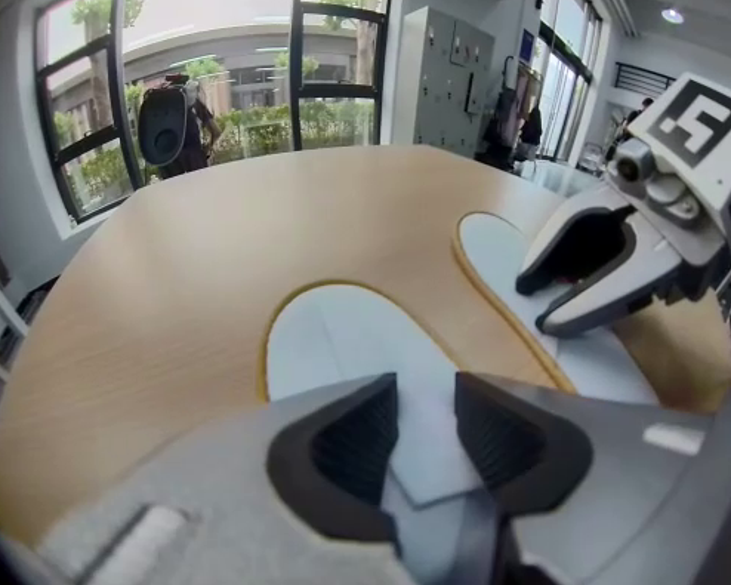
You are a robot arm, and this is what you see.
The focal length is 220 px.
**Identify whichever of the spot at pixel (563, 301) and the spot at pixel (321, 159) lies farther from the camera.**
the spot at pixel (321, 159)

**Could you estimate how far the spot at pixel (292, 126) is from the camera?**
1.76 m

**The spot at pixel (471, 362) — depth?**
0.11 m

**How far does the camera sit from the spot at pixel (373, 320)?**
0.13 m

**Need depth of the spot at pixel (571, 151) from the camera.**
3.32 m

